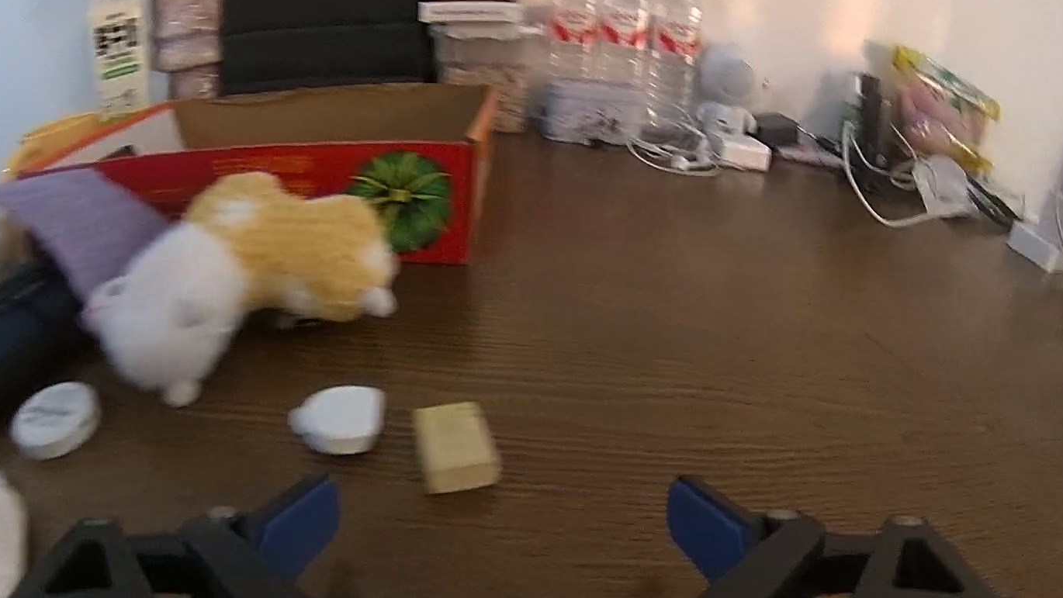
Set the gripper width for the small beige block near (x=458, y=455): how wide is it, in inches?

Around 1.0 inches, I'd say.

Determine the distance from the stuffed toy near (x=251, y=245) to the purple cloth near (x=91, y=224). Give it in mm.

roughly 105 millimetres

